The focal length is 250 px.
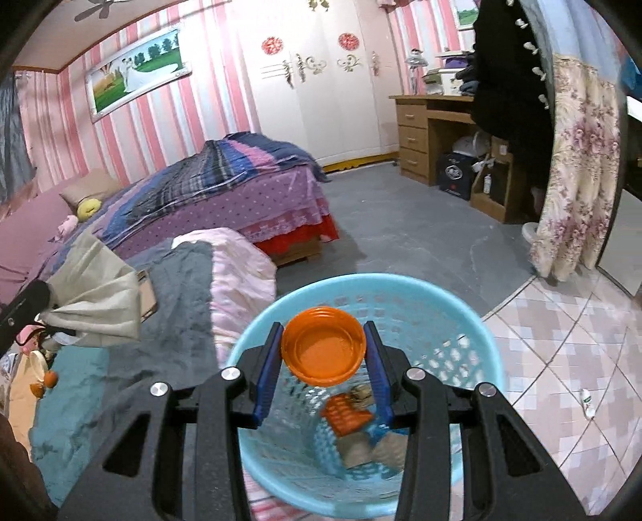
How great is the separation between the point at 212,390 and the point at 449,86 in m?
2.161

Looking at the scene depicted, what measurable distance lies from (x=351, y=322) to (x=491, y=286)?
3.260 feet

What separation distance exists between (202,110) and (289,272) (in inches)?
88.60

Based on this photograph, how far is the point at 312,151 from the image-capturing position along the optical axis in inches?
85.86

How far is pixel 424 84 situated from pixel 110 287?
2452 millimetres

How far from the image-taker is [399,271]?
102.8cm

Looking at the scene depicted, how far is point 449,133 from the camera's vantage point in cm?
150.4

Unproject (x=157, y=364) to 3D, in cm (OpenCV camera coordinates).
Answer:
(-18.6, 11.4, 21.7)

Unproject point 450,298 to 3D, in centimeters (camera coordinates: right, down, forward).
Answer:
(13.1, 3.6, 22.6)

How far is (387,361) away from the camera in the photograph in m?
0.086

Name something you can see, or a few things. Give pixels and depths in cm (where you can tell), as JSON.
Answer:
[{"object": "wider crumpled sheet", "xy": [96, 297]}, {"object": "pale blue basket", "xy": [488, 341], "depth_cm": 17.5}, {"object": "orange lid", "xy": [323, 346], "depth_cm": 11.5}, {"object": "orange ribbed scrap", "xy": [345, 413], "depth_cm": 34.0}]

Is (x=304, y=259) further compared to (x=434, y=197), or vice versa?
(x=434, y=197)

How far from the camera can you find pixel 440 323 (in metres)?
0.244

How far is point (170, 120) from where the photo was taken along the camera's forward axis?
78.36 inches

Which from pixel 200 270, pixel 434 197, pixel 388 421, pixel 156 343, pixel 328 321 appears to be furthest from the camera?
pixel 434 197

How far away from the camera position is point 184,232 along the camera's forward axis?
0.852m

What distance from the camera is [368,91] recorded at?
200.6 centimetres

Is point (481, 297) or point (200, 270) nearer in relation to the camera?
point (200, 270)
